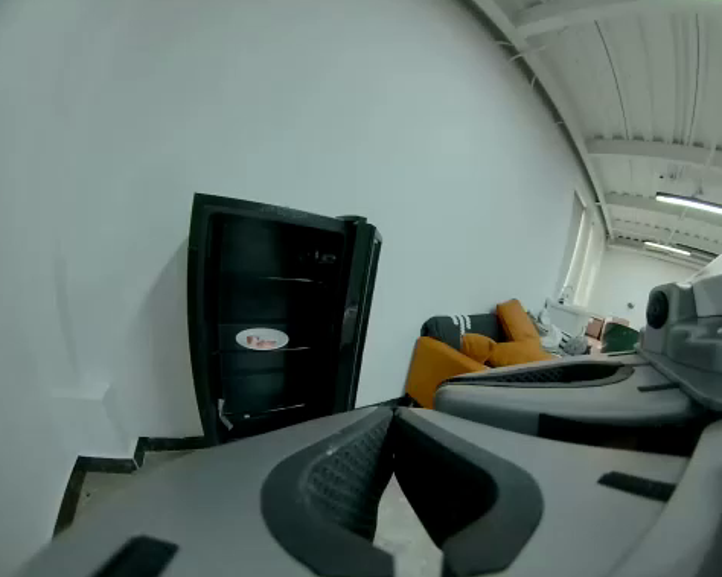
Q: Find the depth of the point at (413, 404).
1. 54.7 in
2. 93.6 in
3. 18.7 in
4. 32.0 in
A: 1
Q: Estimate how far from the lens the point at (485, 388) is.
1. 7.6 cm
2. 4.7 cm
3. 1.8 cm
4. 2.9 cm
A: 1
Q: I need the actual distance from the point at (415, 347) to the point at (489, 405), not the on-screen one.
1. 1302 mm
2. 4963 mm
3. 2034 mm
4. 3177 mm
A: 1
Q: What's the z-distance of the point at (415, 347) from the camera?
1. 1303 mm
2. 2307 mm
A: 1
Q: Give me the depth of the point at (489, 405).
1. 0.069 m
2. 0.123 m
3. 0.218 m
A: 1
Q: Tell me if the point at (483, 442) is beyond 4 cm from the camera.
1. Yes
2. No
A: 1
